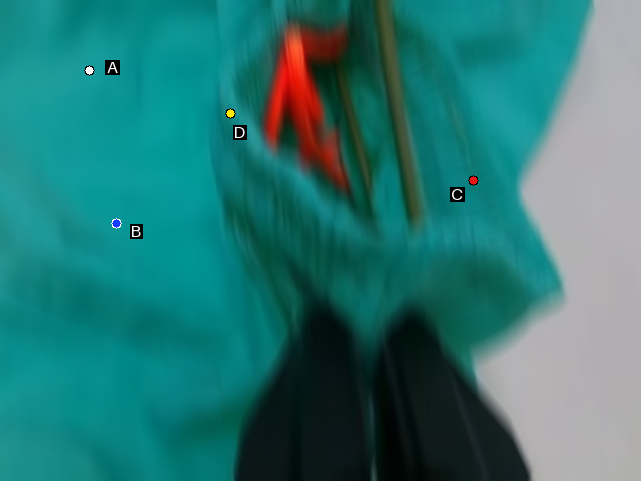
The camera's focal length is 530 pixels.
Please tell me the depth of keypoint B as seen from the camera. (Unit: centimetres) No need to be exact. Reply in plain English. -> Looks like 15 cm.
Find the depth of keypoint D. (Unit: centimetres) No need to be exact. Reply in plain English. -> 9 cm from the camera.
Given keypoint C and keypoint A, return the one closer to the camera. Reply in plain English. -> I'd say keypoint C.
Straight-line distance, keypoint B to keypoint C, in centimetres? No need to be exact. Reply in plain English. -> Roughly 9 cm in a straight line.
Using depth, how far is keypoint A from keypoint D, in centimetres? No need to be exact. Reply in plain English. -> They're about 10 cm apart.
